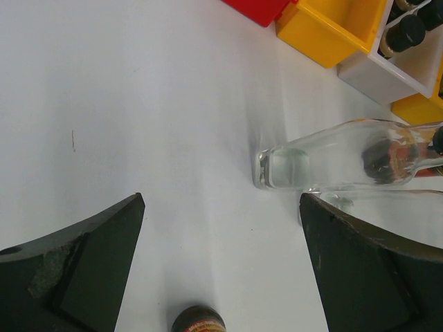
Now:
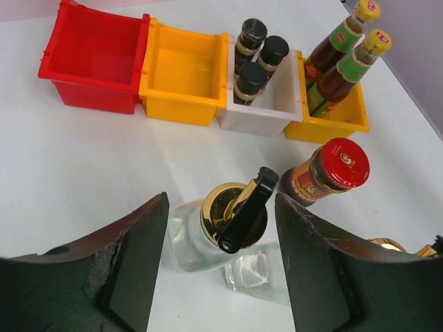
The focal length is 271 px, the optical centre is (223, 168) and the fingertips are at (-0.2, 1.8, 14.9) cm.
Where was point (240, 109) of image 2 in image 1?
[380, 62]
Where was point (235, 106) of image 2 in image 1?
[377, 57]
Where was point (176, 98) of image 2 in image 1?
[327, 24]
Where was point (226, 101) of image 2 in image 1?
[371, 48]
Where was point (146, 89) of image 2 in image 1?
[304, 2]
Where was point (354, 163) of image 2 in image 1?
out of view
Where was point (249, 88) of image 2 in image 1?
[400, 43]
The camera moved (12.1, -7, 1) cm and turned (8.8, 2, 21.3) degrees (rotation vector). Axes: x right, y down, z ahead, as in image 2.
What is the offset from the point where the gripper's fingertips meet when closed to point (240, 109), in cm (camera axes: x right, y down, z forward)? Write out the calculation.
Same point in image 1: (380, 62)
Lens distortion: small
With the camera's turn undone = (380, 62) rotated by (-8.8, -2, -21.3) degrees = (321, 65)
Shift in x = 321 - 240 = 81 px
Pixels from centre = 321 - 223 = 98 px
Depth = (focal length × move right - pixels from centre × move ahead) / shift = (271 × 12.1 - 98 × 1) / 81 = (3279.1 - 98) / 81 = 3181.1 / 81 = 39.3 cm
Right of the camera = (x - centre x) × depth / focal length = (240 - 223) × 39.3 / 271 = 2.5 cm
Down from the camera = (y - centre y) × depth / focal length = (109 - 168) × 39.3 / 271 = -8.6 cm
Offset = (right, down, depth) - fingertips = (2.5, -8.6, 39.3) - (-0.2, 1.8, 14.9) = (2.7, -10.4, 24.4) cm
Would closing now pinch that exact spot? no
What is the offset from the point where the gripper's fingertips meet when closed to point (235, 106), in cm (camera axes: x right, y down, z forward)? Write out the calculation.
Same point in image 1: (377, 57)
Lens distortion: small
With the camera's turn undone = (377, 57) rotated by (-8.8, -2, -21.3) degrees = (317, 61)
Shift in x = 317 - 235 = 82 px
Pixels from centre = 317 - 223 = 94 px
Depth = (focal length × move right - pixels from centre × move ahead) / shift = (271 × 12.1 - 94 × 1) / 82 = (3279.1 - 94) / 82 = 3185.1 / 82 = 38.8 cm
Right of the camera = (x - centre x) × depth / focal length = (235 - 223) × 38.8 / 271 = 1.7 cm
Down from the camera = (y - centre y) × depth / focal length = (106 - 168) × 38.8 / 271 = -8.9 cm
Offset = (right, down, depth) - fingertips = (1.7, -8.9, 38.8) - (-0.2, 1.8, 14.9) = (1.9, -10.7, 23.9) cm
Would closing now pinch that exact spot? no
